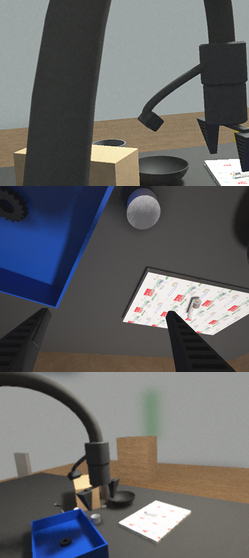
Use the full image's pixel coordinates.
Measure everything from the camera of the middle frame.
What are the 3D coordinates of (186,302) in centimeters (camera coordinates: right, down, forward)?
(11.2, 4.4, 26.3)

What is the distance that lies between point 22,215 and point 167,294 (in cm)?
22.6

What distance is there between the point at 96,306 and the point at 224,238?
0.241m

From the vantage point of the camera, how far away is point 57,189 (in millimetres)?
144

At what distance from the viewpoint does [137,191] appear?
5.48 inches

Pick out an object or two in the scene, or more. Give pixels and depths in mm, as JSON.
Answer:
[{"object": "gear", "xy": [15, 203], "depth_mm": 144}, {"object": "battery", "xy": [194, 308], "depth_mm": 251}, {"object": "book", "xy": [179, 298], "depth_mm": 254}, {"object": "cylinder", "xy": [143, 209], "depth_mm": 136}, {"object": "tray", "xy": [48, 240], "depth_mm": 185}]

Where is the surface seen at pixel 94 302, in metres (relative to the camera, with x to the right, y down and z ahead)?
(-0.060, 0.047, 0.287)

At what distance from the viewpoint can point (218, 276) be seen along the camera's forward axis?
227 millimetres

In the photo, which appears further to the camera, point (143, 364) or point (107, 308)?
point (143, 364)

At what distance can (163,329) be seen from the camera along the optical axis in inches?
14.33

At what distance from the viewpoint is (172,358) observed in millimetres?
515

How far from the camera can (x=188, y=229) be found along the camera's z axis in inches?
6.82

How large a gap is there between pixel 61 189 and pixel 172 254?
0.150 m

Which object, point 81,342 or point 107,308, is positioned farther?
point 81,342

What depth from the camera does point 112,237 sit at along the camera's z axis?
0.602 ft

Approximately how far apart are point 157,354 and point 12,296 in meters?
0.458

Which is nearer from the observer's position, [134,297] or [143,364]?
[134,297]

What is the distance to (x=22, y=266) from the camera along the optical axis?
21.9 centimetres
